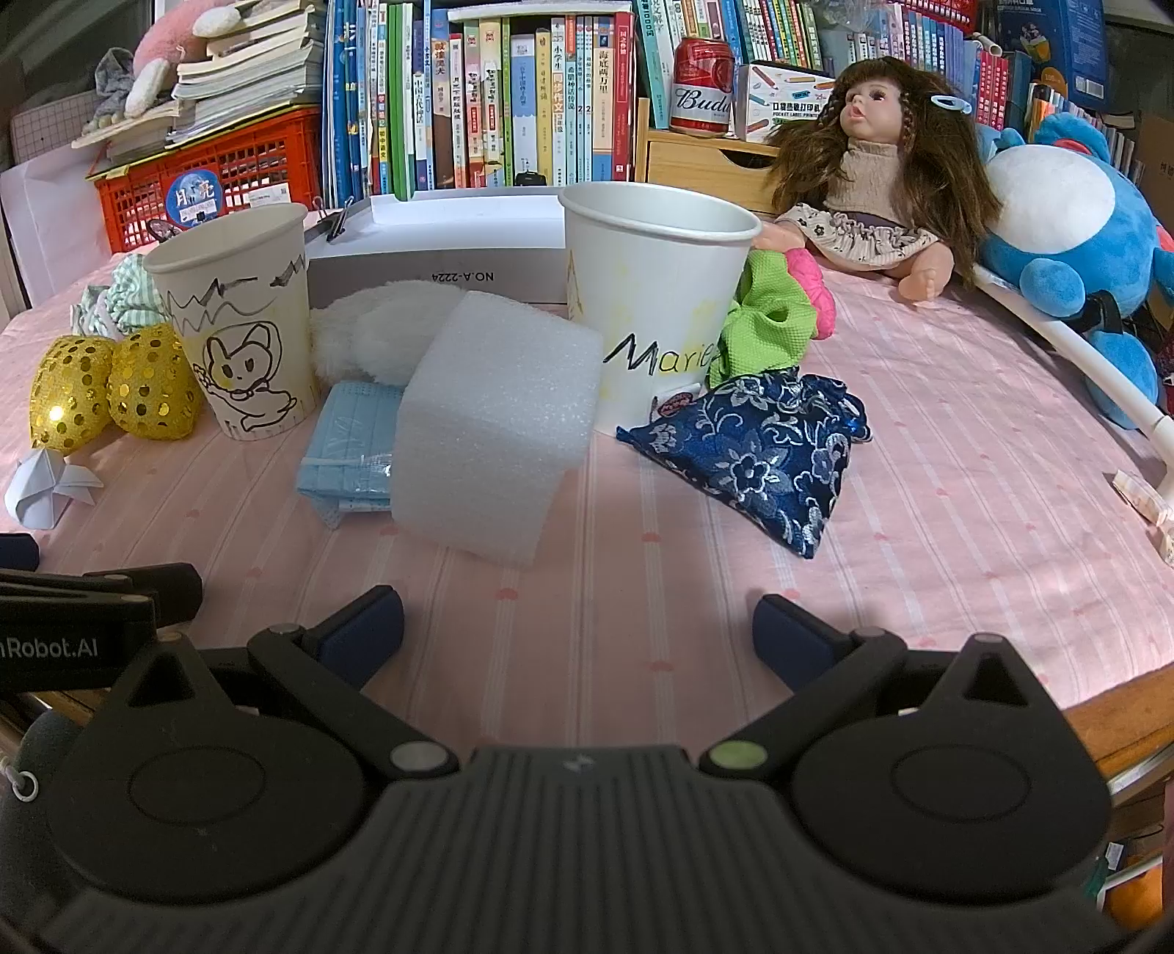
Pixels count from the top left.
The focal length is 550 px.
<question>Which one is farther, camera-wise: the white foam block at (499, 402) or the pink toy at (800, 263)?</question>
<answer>The pink toy, it's more distant.</answer>
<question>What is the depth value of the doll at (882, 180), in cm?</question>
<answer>Around 37.6 cm.</answer>
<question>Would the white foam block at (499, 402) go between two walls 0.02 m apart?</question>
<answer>no</answer>
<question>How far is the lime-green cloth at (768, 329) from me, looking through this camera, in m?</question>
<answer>About 0.212 m from the camera.</answer>
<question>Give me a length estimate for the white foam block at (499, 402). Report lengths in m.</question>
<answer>close to 0.075 m</answer>
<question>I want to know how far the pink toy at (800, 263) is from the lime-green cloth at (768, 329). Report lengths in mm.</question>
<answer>It comes to 56 mm.</answer>
